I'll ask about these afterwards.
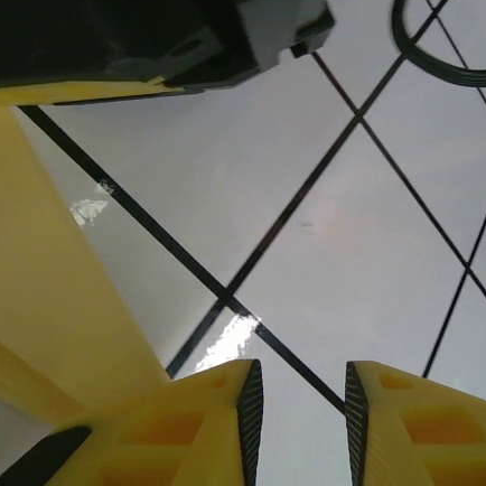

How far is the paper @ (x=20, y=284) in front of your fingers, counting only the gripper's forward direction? For the fingertips to be even with the paper @ (x=20, y=284), the arm must advance 2 cm.
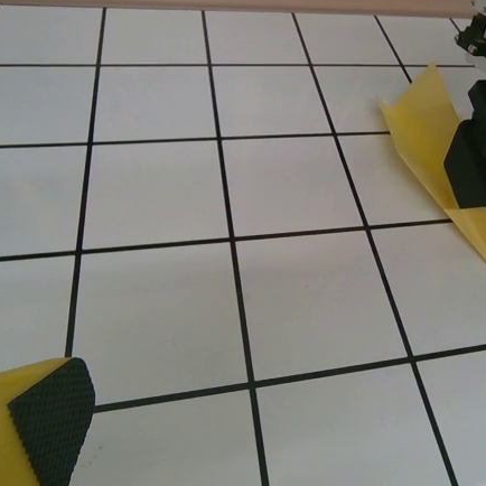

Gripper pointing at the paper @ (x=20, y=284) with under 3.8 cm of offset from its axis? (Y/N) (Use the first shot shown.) N
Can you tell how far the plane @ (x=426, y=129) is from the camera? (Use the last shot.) The plane @ (x=426, y=129) lies at roughly 38 cm from the camera.
